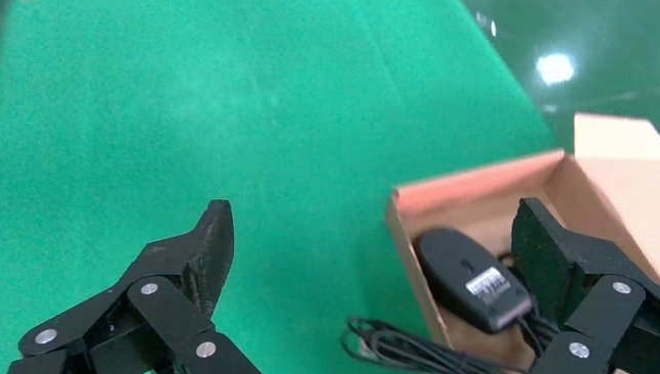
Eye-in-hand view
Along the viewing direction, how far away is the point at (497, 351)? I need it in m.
About 0.347 m from the camera.

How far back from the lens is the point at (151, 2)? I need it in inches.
Depth: 23.3 in.

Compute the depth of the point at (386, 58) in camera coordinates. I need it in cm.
Estimated at 55.0 cm.

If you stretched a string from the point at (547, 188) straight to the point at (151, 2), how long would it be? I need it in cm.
53.5 cm

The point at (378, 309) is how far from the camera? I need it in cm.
It's about 36.9 cm away.

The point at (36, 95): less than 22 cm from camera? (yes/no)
No.

